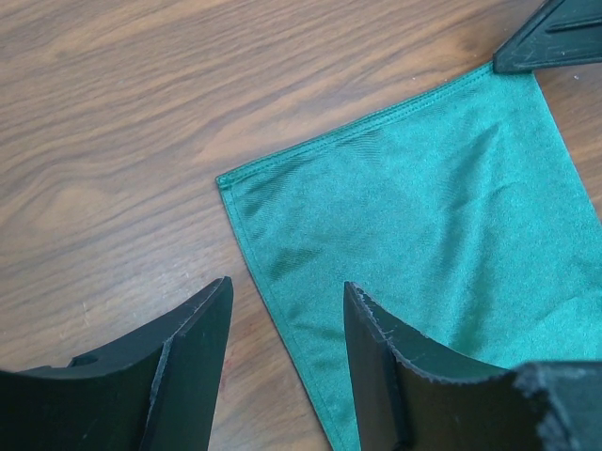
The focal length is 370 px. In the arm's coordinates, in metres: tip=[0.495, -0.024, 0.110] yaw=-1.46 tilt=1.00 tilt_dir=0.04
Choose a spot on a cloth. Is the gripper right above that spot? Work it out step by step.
Cloth: pixel (446, 202)
Where the gripper would land: (276, 287)
Gap right in the picture ≈ 0.122 m
Gap up in the picture ≈ 0.060 m
Picture right, in the arm's axes = (cos(yaw), sin(yaw)) = (cos(-1.46), sin(-1.46)) = (0.111, -0.994)
Picture up, in the arm's axes = (-sin(yaw), cos(yaw)) = (0.994, 0.111)
Move = gap right × picture right + gap up × picture up = 0.122 × (0.111, -0.994) + 0.060 × (0.994, 0.111) = (0.073, -0.115) m
Goal = tip + move = (0.495, -0.024) + (0.073, -0.115) = (0.568, -0.139) m
Length of the move = √(0.073² + (-0.115)²) = 0.136 m
Lined up (within 0.02 m)? 0.136 ≥ 0.02, so no
